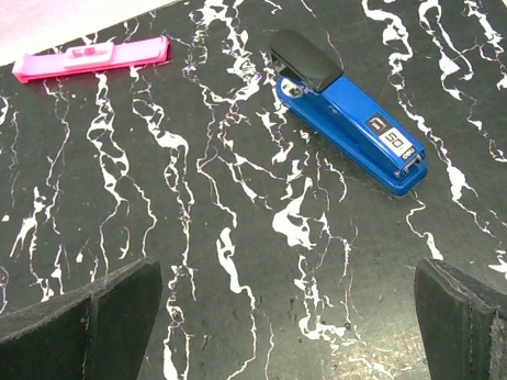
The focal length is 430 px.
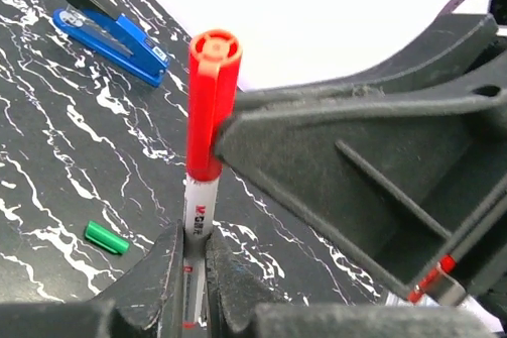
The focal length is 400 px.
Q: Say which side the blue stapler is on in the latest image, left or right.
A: left
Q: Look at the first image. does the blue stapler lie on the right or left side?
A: right
